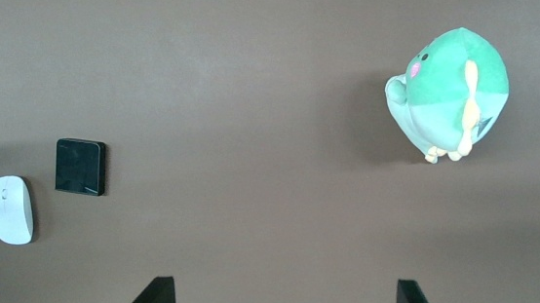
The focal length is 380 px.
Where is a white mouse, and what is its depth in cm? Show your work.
Position in the image: (16, 210)
Edge pixels: (16, 176), (16, 244)
Size in the image = 244 - 176 = 68 px
Physical size ≈ 11.3 cm
Depth = focal length * physical size / size in the image = 380 * 11.3 / 68 = 63.1 cm
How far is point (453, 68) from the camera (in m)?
0.367
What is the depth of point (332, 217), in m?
0.574
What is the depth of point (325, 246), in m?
0.579
